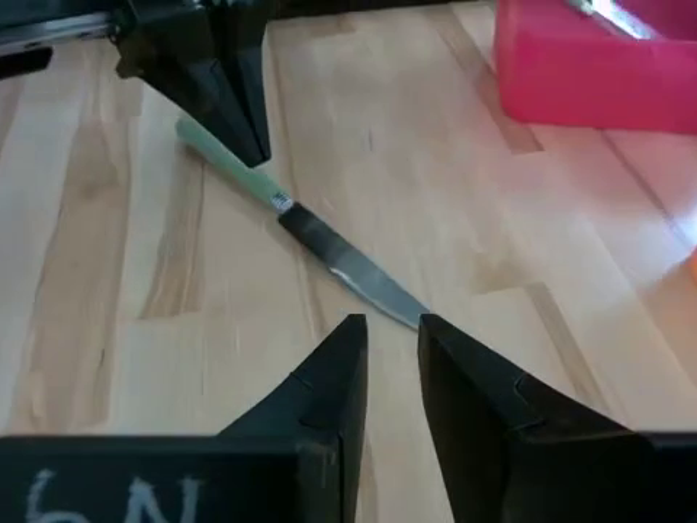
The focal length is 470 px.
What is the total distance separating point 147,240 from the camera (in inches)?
10.49

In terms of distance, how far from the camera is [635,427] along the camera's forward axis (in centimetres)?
20.3

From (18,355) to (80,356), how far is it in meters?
0.03

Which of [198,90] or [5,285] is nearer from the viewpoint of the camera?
[198,90]

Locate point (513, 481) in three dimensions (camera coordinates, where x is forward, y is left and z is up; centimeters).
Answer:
(6.1, -2.2, -2.9)

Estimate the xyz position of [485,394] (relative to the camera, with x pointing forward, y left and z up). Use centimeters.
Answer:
(6.9, -2.0, -2.0)

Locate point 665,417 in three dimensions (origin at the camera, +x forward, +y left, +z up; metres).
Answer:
(0.206, -0.141, -0.069)

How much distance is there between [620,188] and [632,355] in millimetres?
115

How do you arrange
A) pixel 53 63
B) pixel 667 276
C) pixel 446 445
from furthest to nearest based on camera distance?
pixel 53 63 → pixel 667 276 → pixel 446 445

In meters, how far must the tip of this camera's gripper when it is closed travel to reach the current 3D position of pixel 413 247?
0.16

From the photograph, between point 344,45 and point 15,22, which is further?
point 344,45

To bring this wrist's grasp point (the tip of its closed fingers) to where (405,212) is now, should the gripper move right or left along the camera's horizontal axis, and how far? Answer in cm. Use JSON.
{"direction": "right", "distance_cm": 2.2}

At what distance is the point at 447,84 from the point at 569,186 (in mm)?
123

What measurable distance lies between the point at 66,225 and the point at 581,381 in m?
0.29

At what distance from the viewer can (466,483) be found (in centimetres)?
7.7

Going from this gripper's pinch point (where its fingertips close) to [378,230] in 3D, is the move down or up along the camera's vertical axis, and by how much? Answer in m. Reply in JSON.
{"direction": "up", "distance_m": 0.036}

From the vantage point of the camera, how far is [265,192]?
280mm

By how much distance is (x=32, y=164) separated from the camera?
0.30m

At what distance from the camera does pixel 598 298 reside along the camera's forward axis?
0.24 m

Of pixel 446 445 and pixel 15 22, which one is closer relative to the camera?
pixel 446 445

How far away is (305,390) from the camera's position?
2.75 inches

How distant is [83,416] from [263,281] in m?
0.10

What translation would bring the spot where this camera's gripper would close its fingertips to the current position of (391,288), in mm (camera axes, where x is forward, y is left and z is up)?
(135, -10, 4)

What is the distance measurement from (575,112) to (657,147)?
0.06 m

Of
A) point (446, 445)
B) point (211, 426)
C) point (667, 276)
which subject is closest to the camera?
point (446, 445)

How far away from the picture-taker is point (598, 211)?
0.28 metres

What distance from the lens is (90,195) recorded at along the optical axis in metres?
0.29
